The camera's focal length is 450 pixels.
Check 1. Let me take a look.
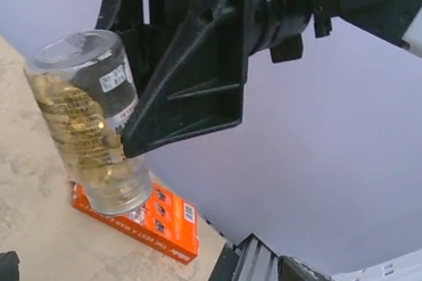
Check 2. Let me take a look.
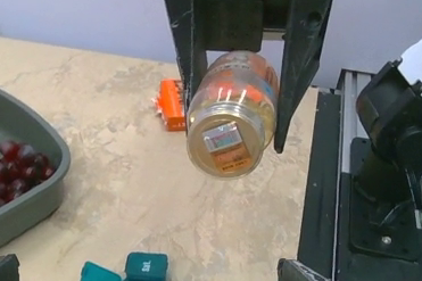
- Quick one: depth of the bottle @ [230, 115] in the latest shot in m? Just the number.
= 0.221
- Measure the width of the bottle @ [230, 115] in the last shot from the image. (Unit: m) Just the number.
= 0.049
